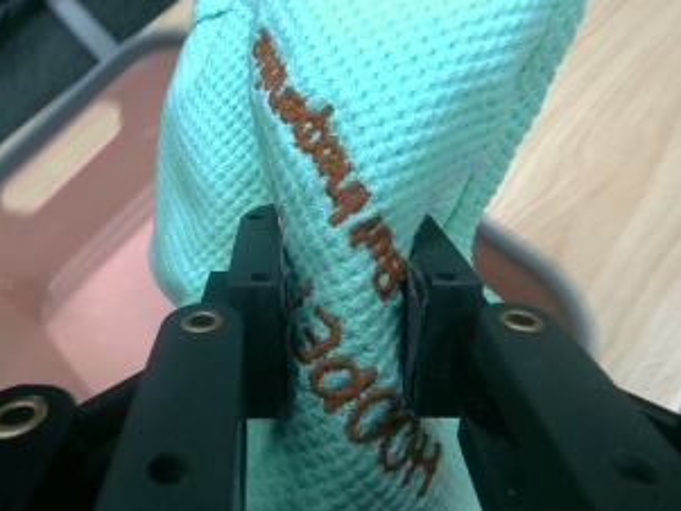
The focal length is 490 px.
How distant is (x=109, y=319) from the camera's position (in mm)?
289

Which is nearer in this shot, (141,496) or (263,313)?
(141,496)

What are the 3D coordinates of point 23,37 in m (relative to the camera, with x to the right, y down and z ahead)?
(-0.888, -0.613, 1.290)

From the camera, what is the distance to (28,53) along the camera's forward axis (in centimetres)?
126.7

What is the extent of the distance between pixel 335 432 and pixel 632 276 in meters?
0.231

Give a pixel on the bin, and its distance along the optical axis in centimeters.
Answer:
(53,288), 30.1 centimeters

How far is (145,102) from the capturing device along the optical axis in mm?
277

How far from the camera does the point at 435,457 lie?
0.291ft

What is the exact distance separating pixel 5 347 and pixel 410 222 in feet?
0.822

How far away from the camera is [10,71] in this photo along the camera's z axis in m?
1.249

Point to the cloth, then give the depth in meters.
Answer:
(349, 209), 0.082 meters

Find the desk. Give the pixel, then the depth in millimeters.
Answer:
[657,209], 272 millimeters

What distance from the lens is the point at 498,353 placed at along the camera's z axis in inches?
2.73

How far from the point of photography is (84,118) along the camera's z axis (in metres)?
0.256

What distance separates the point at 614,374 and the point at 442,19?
22.1cm

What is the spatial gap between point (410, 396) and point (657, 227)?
0.793 feet

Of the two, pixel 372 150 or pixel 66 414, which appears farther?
pixel 372 150

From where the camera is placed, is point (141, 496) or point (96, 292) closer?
point (141, 496)

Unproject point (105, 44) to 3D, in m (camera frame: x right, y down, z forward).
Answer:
(-0.624, -0.561, 1.242)

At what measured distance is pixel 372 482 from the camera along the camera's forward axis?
0.277 ft
